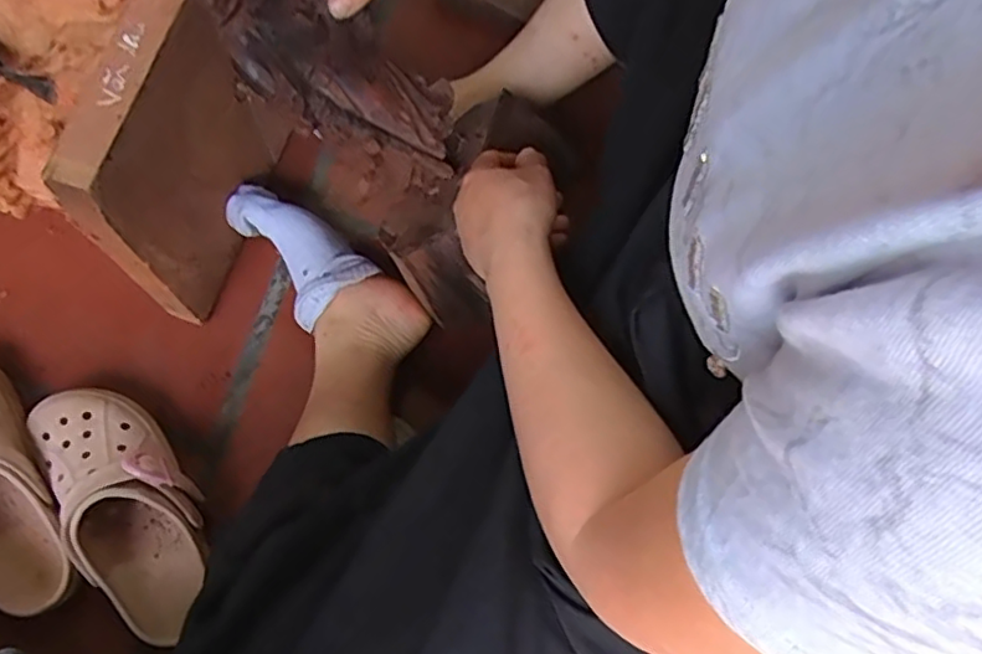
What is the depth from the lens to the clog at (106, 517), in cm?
61.8
